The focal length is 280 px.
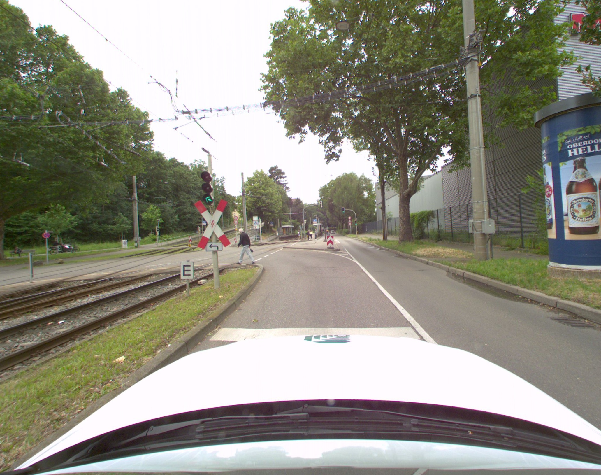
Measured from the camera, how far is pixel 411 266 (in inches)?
450

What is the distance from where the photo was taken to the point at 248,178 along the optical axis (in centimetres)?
5962

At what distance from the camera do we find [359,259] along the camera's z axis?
49.1 ft

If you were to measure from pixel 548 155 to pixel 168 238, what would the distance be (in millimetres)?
58909

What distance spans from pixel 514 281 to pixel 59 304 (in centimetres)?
1219

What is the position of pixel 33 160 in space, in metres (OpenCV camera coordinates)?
(-19.81, -5.70, 22.76)

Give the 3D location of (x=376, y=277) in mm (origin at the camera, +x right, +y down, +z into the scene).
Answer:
(2502, 1260, 9013)

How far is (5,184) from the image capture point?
79.7 ft

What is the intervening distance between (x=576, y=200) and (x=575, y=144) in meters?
1.27

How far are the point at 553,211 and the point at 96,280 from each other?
1626 centimetres

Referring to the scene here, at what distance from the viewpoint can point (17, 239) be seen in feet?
149

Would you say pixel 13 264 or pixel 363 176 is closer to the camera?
pixel 13 264

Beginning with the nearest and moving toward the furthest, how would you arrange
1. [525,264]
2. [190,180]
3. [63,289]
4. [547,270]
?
[547,270] < [525,264] < [63,289] < [190,180]

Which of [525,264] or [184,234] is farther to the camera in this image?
[184,234]

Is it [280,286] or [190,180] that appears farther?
[190,180]

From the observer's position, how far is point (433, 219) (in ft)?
76.3

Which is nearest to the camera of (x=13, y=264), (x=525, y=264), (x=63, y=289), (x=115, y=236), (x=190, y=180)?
(x=525, y=264)

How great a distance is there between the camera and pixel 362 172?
74.9 metres

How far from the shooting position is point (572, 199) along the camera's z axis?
19.8 ft

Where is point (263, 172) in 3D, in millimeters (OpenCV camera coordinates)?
(-7653, -13611, 60385)

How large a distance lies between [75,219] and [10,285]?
45.8 m

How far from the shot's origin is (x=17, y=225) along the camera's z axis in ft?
147

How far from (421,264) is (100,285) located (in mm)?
13130
